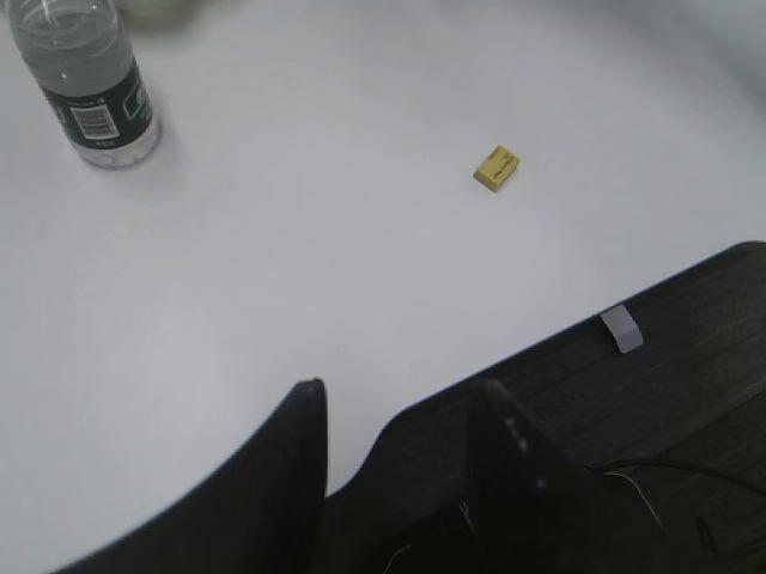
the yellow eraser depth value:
449 mm.
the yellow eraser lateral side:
Right.
